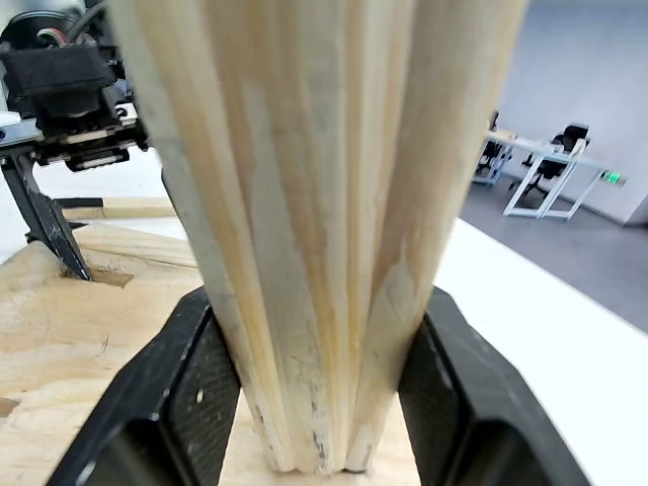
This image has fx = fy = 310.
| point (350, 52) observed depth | 7 cm |
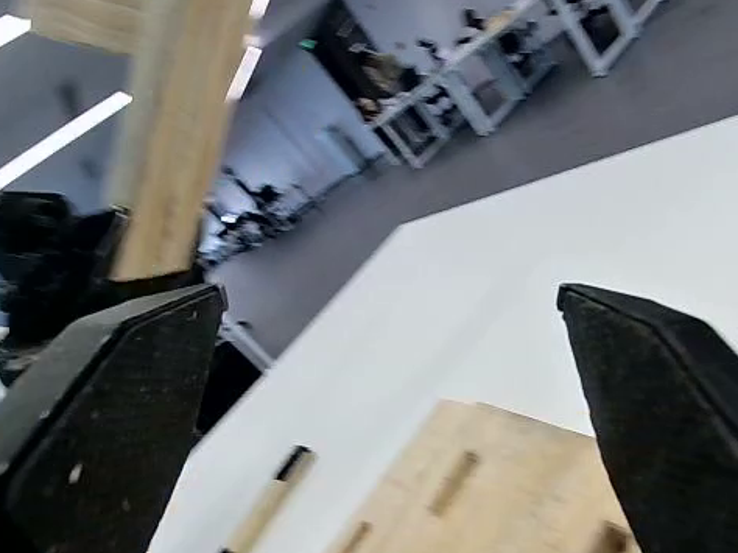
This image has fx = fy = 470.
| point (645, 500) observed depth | 7 cm |
